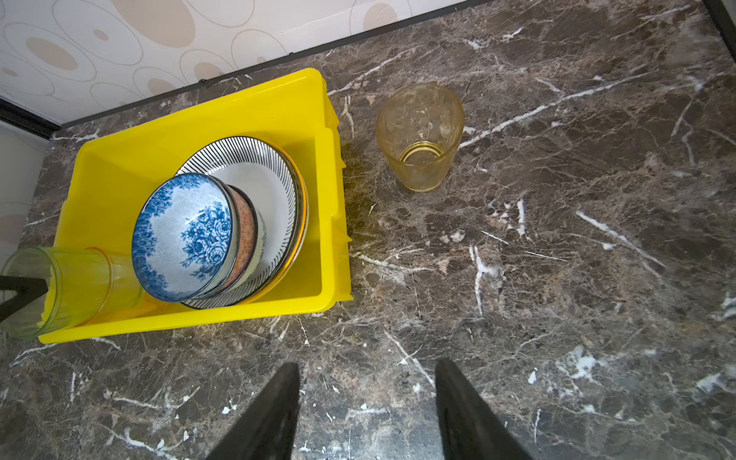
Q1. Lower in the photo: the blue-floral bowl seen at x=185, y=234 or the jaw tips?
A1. The jaw tips

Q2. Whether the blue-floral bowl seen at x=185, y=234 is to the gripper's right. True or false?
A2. False

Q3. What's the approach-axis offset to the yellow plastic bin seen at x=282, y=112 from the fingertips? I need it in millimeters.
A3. Approx. 290 mm

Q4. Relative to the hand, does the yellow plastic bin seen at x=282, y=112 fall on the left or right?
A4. Left

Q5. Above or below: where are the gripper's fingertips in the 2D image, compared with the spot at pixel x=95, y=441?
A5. Above

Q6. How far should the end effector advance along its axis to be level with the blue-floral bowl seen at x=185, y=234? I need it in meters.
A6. Approx. 0.197 m

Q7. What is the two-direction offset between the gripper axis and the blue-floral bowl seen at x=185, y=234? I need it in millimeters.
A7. 202 mm left, 50 mm down

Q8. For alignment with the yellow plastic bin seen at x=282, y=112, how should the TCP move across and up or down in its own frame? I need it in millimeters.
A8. 103 mm left, 62 mm up

